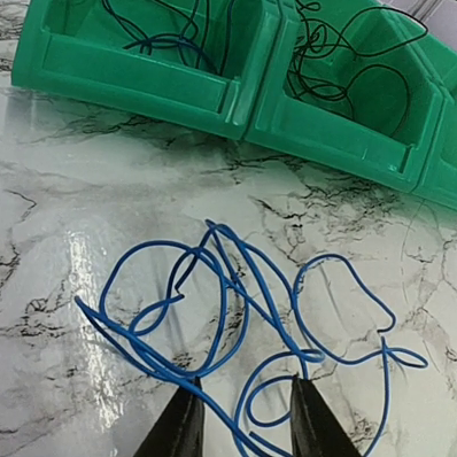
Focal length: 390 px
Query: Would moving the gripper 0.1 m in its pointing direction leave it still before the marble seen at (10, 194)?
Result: No
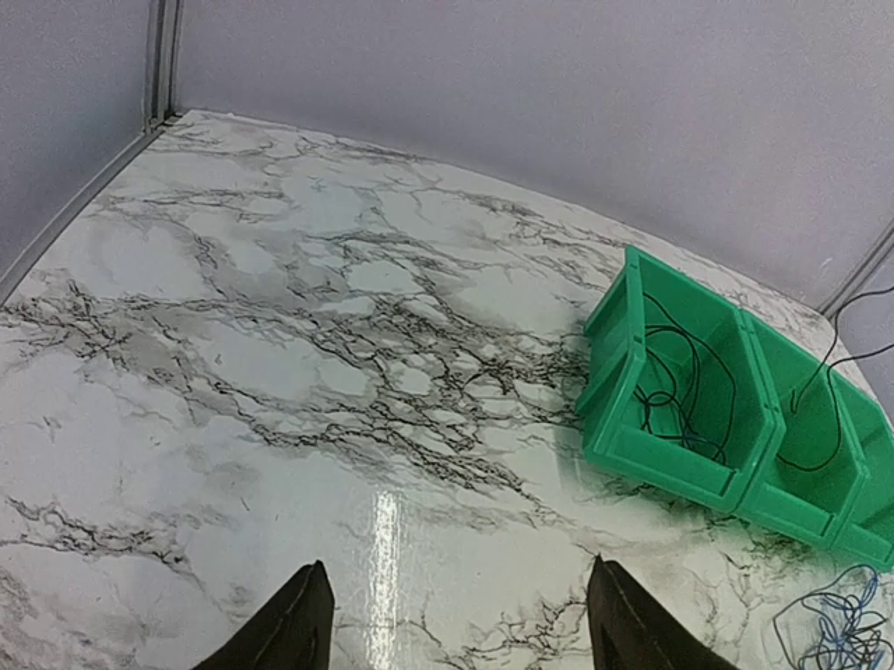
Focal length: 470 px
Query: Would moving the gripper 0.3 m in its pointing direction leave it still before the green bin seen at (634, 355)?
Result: No
